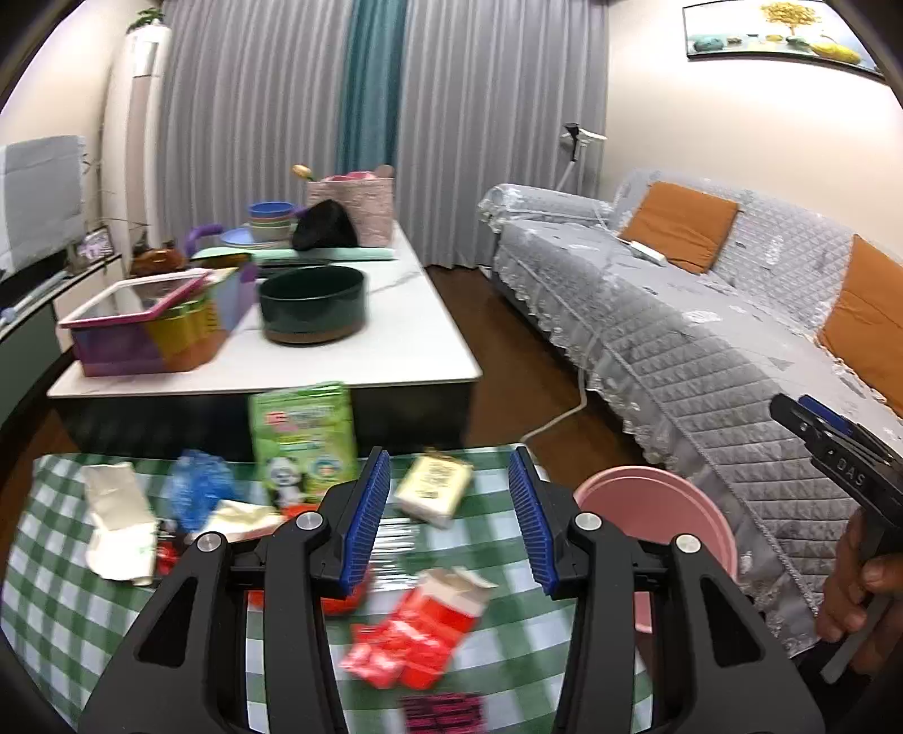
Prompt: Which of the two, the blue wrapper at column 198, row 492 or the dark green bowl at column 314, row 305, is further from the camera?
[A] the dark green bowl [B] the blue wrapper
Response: A

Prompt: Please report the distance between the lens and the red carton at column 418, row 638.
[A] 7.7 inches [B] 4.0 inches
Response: A

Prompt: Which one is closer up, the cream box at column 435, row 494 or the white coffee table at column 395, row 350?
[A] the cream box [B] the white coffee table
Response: A

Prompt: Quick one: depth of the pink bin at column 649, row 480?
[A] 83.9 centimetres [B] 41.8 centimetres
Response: B

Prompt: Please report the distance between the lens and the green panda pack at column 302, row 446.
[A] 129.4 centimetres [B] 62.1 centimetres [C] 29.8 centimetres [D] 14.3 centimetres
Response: C

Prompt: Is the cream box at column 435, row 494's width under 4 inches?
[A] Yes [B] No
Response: A

